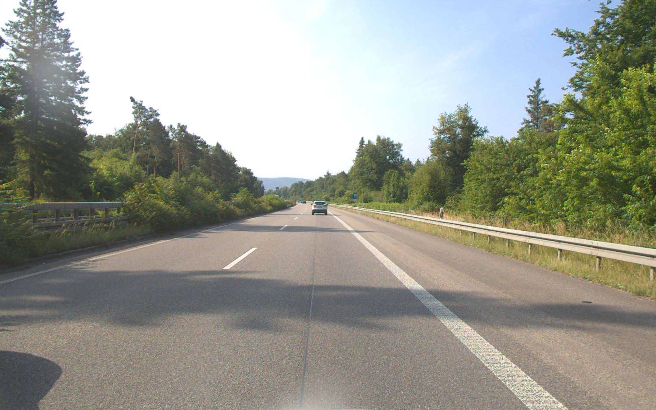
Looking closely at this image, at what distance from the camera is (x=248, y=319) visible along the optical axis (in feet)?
23.9

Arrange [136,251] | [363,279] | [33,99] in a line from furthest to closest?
1. [33,99]
2. [136,251]
3. [363,279]

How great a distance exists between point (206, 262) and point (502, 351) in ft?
30.4

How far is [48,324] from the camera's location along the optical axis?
691cm

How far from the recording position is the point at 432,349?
19.3 ft

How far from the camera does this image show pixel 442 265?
545 inches

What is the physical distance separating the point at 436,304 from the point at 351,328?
224cm

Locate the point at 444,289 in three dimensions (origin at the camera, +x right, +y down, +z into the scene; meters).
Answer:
(2.05, 1.42, 9.96)

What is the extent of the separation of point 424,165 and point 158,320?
146ft

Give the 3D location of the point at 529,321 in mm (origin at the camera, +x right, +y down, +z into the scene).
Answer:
(2607, 1445, 7335)

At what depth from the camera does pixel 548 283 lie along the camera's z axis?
10872mm

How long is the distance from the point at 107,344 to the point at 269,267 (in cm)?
700

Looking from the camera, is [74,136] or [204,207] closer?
[204,207]

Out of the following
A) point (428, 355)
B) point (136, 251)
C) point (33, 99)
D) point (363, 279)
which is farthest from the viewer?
point (33, 99)

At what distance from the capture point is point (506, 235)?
18223 mm

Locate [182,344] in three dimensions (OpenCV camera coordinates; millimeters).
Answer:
(-1554, 1414, 6081)

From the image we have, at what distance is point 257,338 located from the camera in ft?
20.5

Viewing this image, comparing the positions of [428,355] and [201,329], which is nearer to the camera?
[428,355]

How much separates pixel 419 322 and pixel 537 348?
163 cm

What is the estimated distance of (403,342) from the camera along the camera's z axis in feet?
20.0

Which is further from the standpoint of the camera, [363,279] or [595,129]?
[595,129]

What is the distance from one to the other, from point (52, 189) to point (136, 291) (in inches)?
2645

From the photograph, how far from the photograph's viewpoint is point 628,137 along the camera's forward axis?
17510mm
